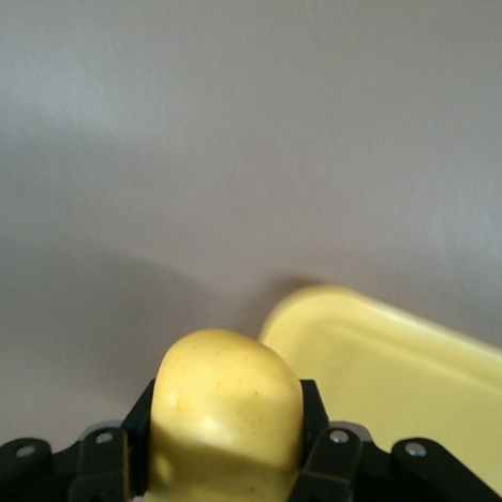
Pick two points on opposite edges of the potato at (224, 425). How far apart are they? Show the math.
True span ≈ 4.7 cm
Edge pixels: (151, 420), (301, 431)
Span in the image = sqrt((301 - 151)^2 + (431 - 420)^2) = 150 px
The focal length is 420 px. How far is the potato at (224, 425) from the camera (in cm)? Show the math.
Depth = focal length * true span / span in the image = 420 * 4.7 / 150 = 13.2 cm
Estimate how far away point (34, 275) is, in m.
0.26
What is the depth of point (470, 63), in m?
0.23
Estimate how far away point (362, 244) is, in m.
0.24
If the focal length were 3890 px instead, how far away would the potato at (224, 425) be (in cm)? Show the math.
Depth = focal length * true span / span in the image = 3890 * 4.7 / 150 = 121.9 cm
